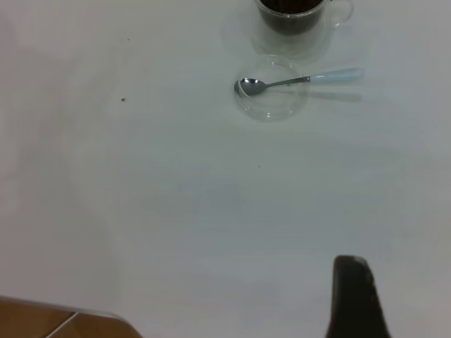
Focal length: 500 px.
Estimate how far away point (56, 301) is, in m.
0.475
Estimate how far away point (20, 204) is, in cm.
53.0
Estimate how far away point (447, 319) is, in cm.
45.0
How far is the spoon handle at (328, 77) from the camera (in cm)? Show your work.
Physical size ≈ 6.4 cm
Edges: (310, 80), (363, 73)
Size in the image = √((363 - 310)² + (80 - 73)²) = 53 px
Distance = focal length × physical size / size in the image = 500 × 6.4 / 53 = 60.4 cm
